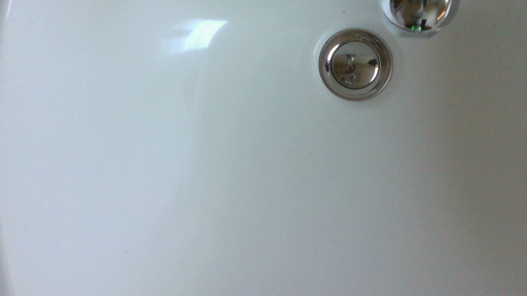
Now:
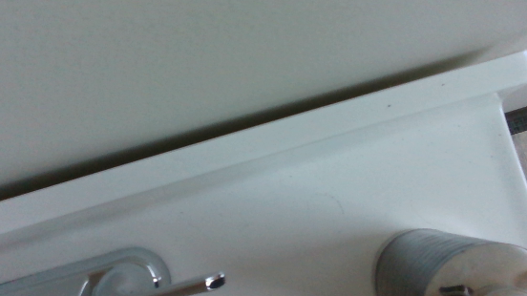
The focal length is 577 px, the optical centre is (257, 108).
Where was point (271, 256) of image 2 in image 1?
out of view
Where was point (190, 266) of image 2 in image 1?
out of view
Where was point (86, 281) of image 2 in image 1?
out of view
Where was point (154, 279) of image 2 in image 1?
out of view
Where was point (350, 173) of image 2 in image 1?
out of view
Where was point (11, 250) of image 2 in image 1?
out of view
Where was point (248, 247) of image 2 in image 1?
out of view
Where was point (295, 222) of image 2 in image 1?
out of view
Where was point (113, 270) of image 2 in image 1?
out of view
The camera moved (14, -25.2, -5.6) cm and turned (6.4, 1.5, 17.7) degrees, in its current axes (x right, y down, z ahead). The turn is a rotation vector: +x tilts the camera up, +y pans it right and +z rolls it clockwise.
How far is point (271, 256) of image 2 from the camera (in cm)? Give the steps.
Match in image 1: out of view, so can't triangulate
Depth by eye ≈ 35.7 cm
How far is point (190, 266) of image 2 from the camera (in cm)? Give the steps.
Match in image 1: out of view, so can't triangulate
Depth by eye ≈ 35.7 cm
